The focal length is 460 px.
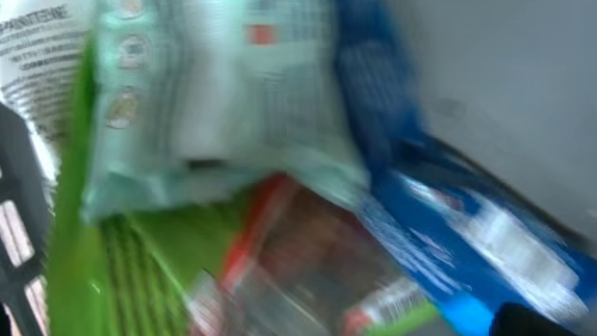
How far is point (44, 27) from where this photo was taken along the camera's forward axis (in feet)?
0.417

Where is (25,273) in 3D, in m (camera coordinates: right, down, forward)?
(-0.113, 0.044, 0.176)

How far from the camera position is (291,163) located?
134mm

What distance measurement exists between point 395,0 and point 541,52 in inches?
2.24

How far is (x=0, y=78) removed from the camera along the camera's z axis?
122mm

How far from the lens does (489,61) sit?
0.179m

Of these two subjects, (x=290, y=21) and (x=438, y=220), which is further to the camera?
(x=438, y=220)

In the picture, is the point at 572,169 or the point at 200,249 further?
the point at 572,169

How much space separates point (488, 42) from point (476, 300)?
94mm

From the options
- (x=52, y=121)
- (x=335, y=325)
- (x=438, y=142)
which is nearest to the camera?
(x=52, y=121)

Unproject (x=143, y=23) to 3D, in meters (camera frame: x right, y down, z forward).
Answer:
(-0.045, -0.042, 0.128)

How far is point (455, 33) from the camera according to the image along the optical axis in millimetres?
177

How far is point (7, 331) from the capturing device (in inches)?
3.46

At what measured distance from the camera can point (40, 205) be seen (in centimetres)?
18.5

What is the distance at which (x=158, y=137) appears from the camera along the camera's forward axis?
0.125 metres

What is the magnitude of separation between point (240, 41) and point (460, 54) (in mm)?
91

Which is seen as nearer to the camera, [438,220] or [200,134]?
[200,134]

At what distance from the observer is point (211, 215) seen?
14.4 cm

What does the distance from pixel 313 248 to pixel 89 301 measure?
7.6 cm

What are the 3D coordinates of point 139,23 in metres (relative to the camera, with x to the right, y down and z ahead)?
(-0.046, -0.042, 0.128)

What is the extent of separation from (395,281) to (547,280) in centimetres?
5.0

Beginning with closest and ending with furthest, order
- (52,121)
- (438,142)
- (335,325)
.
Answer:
(52,121), (335,325), (438,142)

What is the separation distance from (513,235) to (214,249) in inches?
4.11
